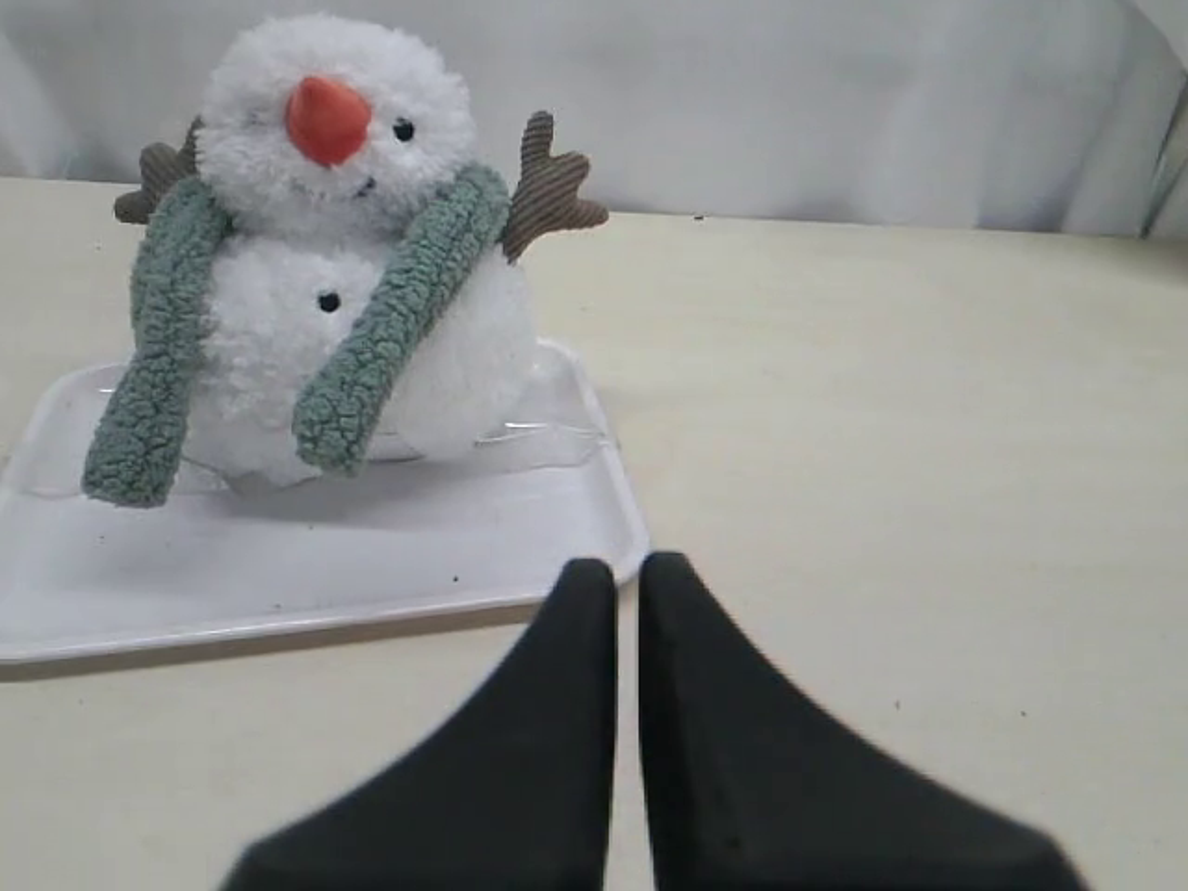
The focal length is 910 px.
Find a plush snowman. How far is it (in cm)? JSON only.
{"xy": [336, 218], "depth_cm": 35.3}
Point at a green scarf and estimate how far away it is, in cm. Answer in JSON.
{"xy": [134, 459], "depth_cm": 33.4}
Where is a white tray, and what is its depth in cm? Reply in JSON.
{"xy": [414, 539], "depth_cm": 39.2}
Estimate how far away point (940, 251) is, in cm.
70.0
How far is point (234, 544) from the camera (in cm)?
38.0
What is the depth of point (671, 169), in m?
0.703
